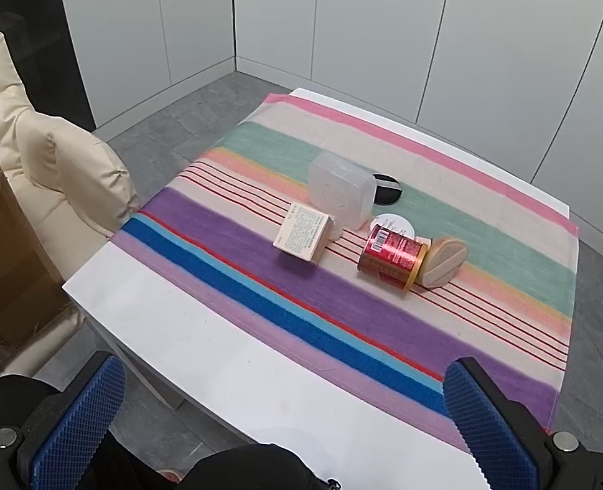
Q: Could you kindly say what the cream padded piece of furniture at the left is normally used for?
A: Sitting on.
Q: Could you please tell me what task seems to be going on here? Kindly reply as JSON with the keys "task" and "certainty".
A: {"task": "picking up or sorting small items grouped on a table", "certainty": "low"}
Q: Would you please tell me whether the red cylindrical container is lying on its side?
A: Yes, it is.
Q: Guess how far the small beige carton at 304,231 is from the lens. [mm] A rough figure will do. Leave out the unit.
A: 393
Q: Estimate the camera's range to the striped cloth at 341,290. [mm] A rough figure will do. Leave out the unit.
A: 418
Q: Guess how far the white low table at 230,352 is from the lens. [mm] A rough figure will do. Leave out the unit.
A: 365
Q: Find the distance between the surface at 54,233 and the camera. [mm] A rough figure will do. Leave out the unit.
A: 503
